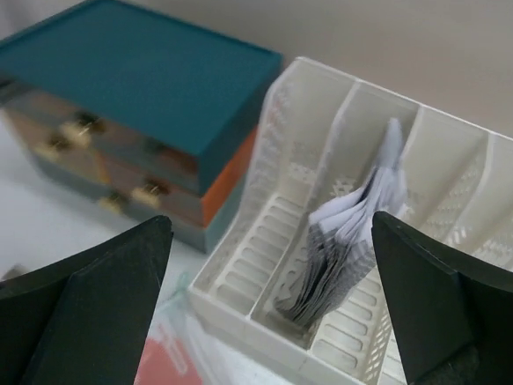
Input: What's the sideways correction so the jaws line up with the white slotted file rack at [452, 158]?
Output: right by 8.2 in
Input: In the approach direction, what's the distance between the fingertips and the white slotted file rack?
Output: 7.9 in
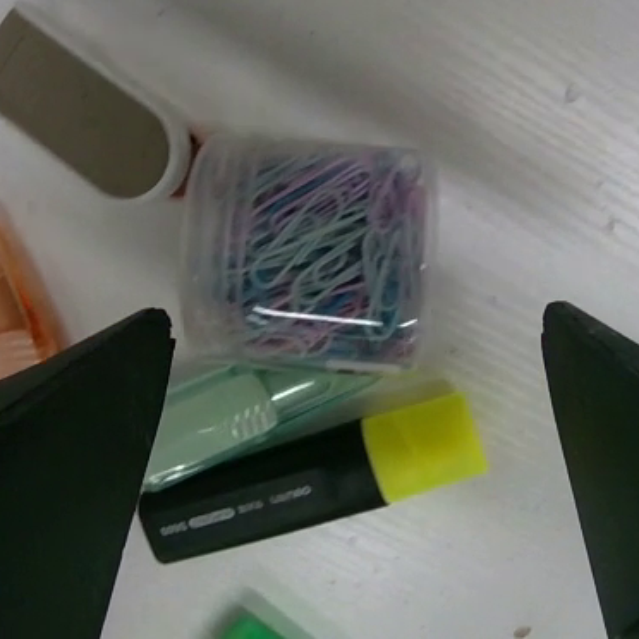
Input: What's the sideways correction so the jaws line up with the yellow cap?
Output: right by 0.7 in
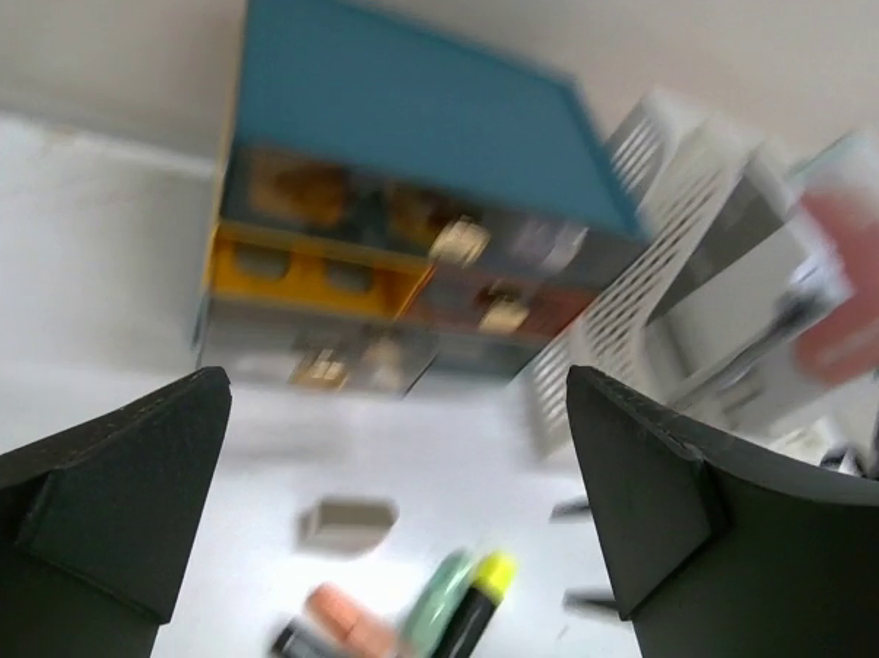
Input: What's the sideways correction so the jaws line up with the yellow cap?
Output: right by 2.8 in
